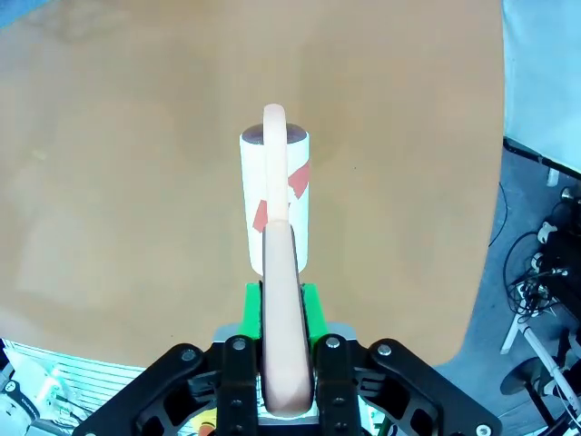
distance the point at (467, 186) and the point at (323, 415)
Give it in inches.
=> 14.3
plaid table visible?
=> No.
Given 7 in, is the table seen at (119, 182) nearer the camera than that?
=> No.
